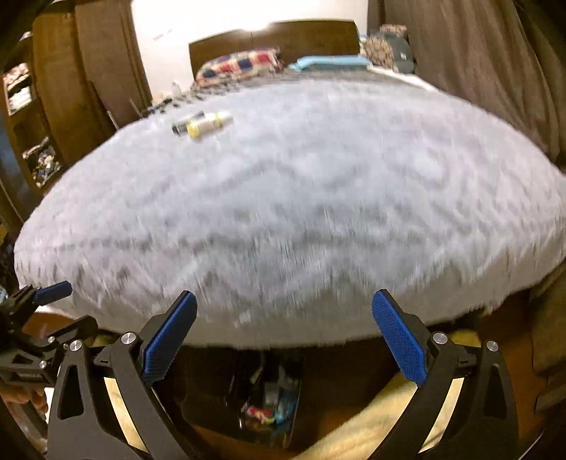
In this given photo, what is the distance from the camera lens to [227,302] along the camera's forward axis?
6.72 inches

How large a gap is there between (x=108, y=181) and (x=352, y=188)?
37.1 cm

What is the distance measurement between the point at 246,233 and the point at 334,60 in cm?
161.4

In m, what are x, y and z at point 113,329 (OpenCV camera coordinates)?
(-0.273, 0.156, 0.247)

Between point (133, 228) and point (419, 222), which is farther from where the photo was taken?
point (133, 228)

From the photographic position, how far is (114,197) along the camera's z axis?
0.746 feet

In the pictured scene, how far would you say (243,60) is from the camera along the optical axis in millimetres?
1178

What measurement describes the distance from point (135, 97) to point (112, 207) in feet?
6.73

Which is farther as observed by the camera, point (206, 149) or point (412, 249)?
point (206, 149)

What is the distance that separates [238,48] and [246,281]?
2.02m

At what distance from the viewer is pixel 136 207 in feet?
0.65

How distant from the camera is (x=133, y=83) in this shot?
4.348 feet

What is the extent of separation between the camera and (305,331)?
0.20 metres

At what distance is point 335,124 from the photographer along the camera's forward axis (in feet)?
0.83

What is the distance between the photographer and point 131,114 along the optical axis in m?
1.30

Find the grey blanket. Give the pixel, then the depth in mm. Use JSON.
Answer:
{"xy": [301, 212], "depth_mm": 162}

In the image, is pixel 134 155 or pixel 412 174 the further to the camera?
pixel 134 155

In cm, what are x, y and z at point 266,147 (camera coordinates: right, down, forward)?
(-1.8, -9.3, 22.3)
